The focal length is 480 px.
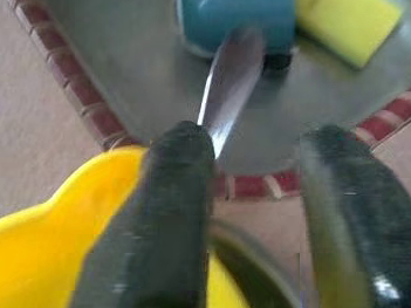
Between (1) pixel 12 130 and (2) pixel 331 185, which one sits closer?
(2) pixel 331 185

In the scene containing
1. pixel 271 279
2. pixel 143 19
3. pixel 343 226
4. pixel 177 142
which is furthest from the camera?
pixel 143 19

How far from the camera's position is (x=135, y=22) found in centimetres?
43.3

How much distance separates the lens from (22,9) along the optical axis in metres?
0.254

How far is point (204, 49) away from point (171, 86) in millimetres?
43

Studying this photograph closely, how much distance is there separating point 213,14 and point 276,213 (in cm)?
21.8

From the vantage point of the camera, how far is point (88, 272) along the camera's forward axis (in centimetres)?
6.4

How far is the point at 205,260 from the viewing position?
0.067 meters

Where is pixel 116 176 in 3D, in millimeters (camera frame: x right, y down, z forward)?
(-29, 7, 156)

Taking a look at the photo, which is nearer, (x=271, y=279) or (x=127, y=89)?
(x=271, y=279)

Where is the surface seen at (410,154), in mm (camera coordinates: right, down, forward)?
(105, 0, 236)

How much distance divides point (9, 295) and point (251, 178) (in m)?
0.117

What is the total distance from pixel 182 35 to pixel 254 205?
0.726 feet

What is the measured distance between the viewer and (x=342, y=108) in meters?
0.415

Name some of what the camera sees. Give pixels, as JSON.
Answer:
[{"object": "spoon handle", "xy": [228, 86]}]

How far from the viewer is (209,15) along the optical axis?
0.383 meters

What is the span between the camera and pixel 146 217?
0.068m

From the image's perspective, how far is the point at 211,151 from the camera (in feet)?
0.312
